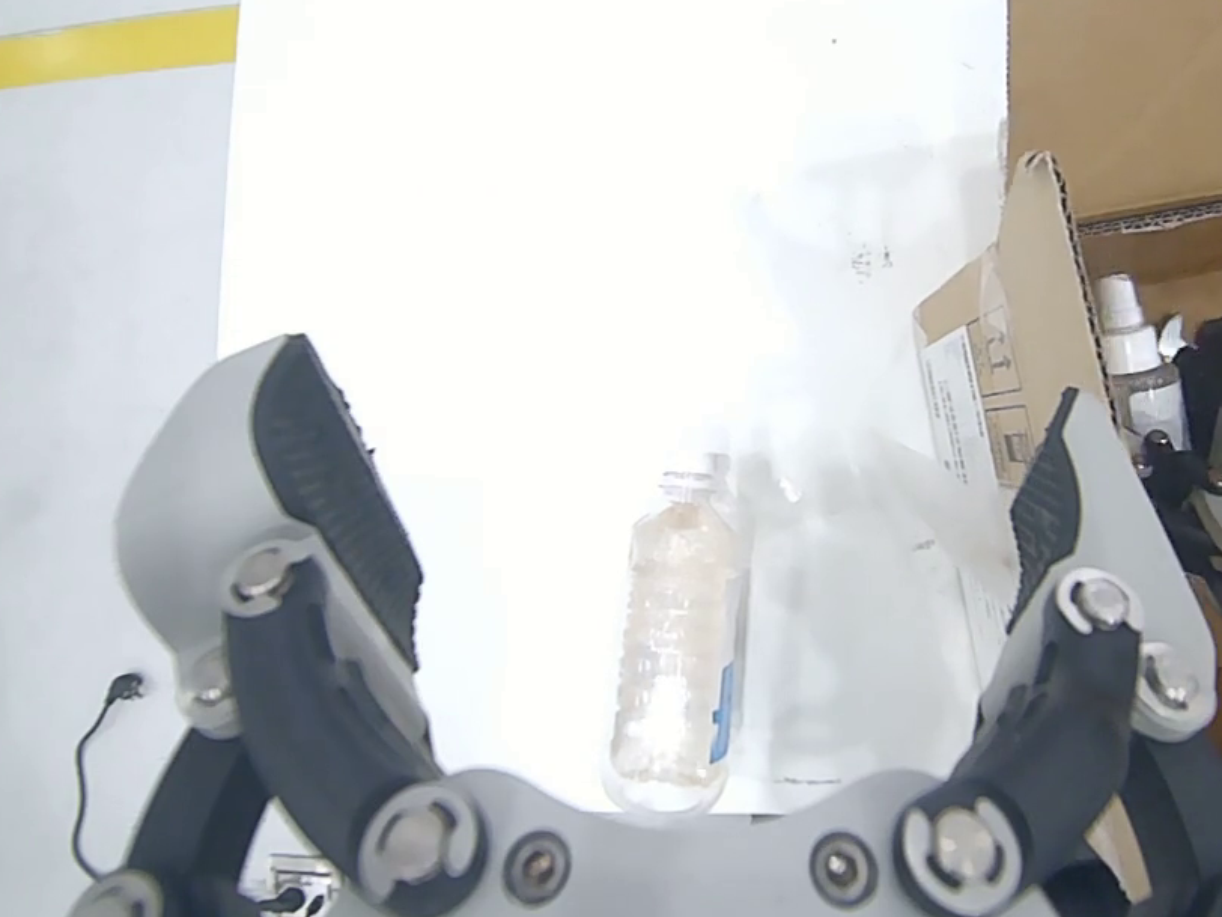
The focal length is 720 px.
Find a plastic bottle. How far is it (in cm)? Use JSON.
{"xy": [686, 560], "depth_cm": 39.9}
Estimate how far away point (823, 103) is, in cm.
45.3
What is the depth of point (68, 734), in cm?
104.9
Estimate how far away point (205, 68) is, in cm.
116.7
